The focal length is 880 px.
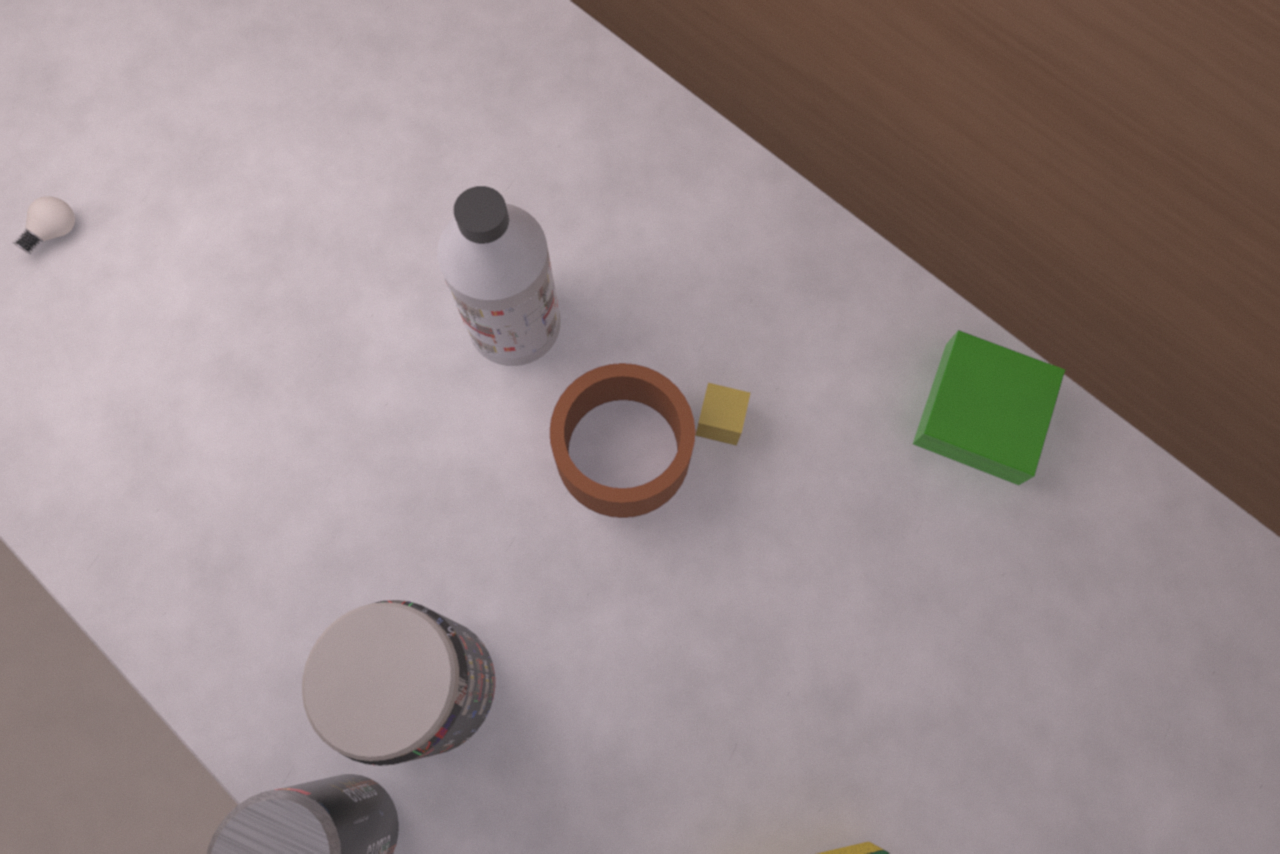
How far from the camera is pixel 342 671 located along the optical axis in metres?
0.45

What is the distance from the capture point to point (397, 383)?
633 millimetres

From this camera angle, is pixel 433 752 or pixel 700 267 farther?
pixel 700 267

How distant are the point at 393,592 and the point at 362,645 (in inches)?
5.30

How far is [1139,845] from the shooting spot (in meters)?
0.55

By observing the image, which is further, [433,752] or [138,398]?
[138,398]

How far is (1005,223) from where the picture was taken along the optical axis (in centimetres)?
81.8

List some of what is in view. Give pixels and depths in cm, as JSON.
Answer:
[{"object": "bulb", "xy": [45, 222], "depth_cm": 64.2}, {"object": "bottle", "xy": [500, 277], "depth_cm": 52.6}]

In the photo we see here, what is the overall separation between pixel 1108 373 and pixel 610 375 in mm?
560

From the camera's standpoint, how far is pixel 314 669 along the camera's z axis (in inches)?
17.75

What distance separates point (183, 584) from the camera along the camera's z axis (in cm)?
58.8

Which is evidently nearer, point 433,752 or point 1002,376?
point 433,752

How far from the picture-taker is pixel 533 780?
1.815ft

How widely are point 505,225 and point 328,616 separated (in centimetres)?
28.3

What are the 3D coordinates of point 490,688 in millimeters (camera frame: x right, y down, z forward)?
(-92, 161, 545)

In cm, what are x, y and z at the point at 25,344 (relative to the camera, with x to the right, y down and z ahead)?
(-44.4, -6.0, 63.9)

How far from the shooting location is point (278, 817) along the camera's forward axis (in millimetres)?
433

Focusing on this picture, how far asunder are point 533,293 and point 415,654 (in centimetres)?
22.7
